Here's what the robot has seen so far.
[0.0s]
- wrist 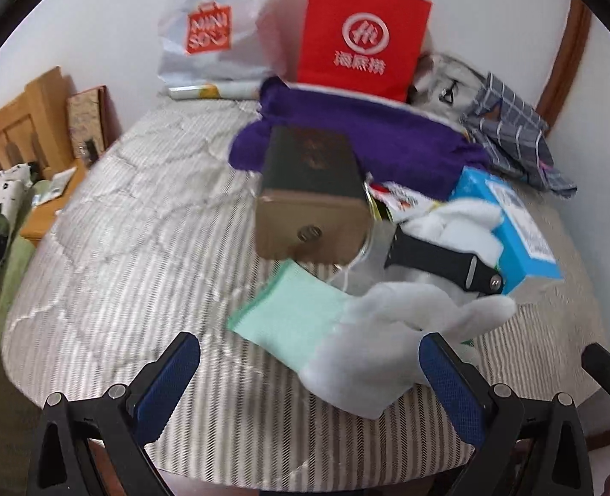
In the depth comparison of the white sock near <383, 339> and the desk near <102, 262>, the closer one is the white sock.
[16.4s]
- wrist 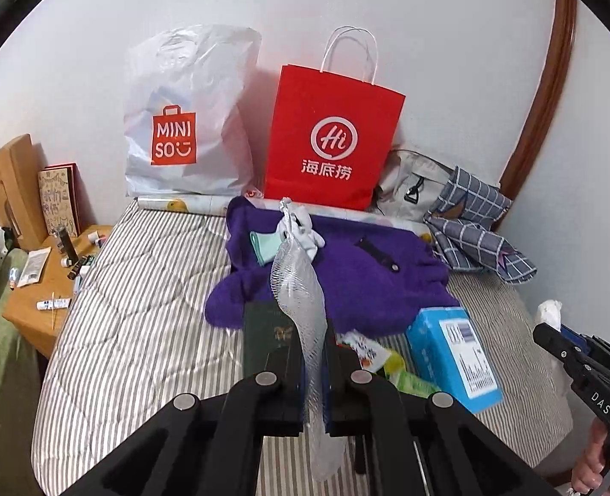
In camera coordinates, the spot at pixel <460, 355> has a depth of 26.6 cm.
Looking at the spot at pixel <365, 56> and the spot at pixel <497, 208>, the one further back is the spot at pixel <497, 208>.
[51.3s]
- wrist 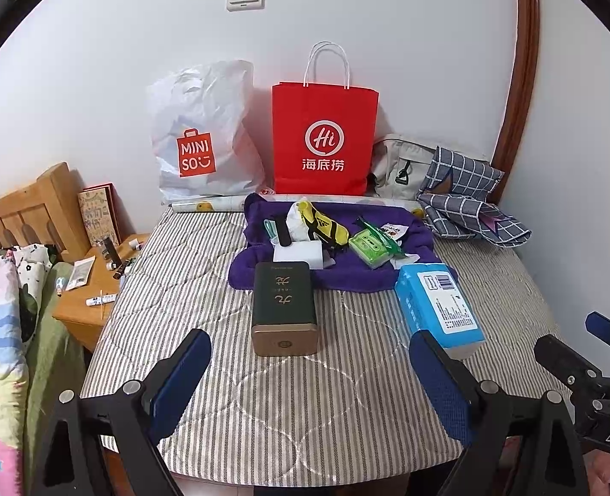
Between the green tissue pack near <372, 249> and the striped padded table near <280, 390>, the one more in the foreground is the striped padded table.
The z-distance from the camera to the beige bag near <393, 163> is 60.5 cm.
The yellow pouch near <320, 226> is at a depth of 48.1 cm.
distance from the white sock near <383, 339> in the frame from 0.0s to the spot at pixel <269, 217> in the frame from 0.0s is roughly 10.7 cm
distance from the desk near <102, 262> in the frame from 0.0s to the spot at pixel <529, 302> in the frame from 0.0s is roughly 44.4 cm
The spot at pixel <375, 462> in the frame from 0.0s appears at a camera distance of 12.5 cm.
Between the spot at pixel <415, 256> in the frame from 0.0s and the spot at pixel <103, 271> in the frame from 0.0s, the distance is 25.3 cm.
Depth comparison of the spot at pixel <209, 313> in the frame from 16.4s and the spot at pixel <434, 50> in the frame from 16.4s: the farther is the spot at pixel <434, 50> in the frame from 16.4s.
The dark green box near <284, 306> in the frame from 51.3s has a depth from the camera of 31.9 cm.
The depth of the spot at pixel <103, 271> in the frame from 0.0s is 18.2 cm.
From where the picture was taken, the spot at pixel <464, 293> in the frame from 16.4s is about 45.0 cm away.
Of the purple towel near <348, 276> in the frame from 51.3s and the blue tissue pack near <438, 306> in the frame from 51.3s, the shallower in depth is the blue tissue pack.
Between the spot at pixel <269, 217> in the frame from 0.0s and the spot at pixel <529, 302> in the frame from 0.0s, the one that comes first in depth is the spot at pixel <269, 217> in the frame from 0.0s.
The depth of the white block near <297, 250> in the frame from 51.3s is 42.9 cm.
